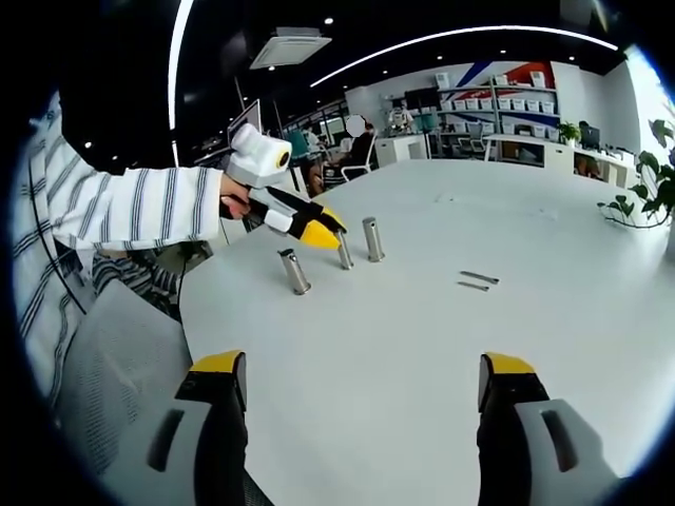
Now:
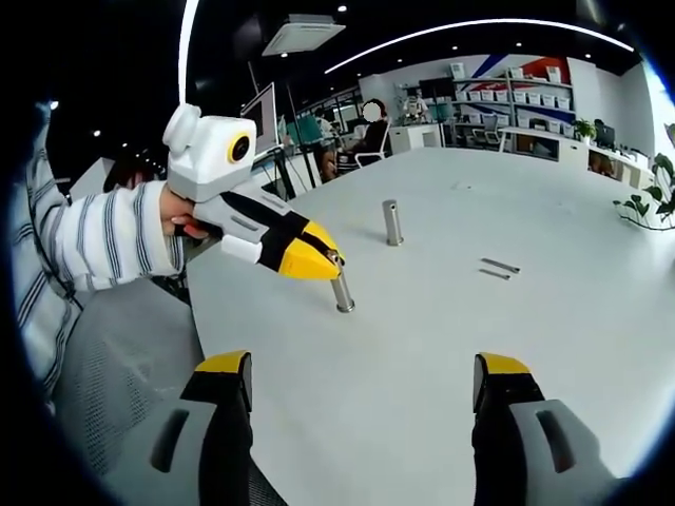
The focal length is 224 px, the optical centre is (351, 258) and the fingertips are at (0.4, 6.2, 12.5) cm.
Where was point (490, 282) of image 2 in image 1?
[470, 294]
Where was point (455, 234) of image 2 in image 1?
[435, 248]
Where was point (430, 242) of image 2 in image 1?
[411, 257]
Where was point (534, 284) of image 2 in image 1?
[514, 293]
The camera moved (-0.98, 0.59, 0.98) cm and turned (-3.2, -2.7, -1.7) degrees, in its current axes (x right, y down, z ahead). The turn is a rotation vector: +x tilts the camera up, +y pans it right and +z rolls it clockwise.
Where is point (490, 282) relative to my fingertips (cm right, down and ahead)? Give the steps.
Same point in image 1: (470, 294)
Lens distortion: too large to triangulate
Depth: about 21.8 cm
Right of the camera: about 15.7 cm
Down from the camera: about 2.7 cm
From the fingertips = (right, down, depth) - fingertips = (15.7, 2.7, 21.8) - (0.4, 6.2, 12.5) = (15.3, -3.5, 9.3) cm
Is that point where the fingertips would close? no
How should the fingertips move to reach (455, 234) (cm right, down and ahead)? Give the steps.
Same point in image 1: (435, 248)
Lens distortion: small
Corrected for the turn = (435, 248) rotated by (3.2, 2.7, 1.7) degrees = (448, 238)
Disparity in x = 448 - 455 = -7 px, too small to triangulate
Depth: about 31.3 cm
Right of the camera: about 15.6 cm
Down from the camera: about -3.7 cm
From the fingertips = (right, down, depth) - fingertips = (15.6, -3.7, 31.3) - (0.4, 6.2, 12.5) = (15.2, -9.9, 18.8) cm
Is that point where the fingertips would close? no
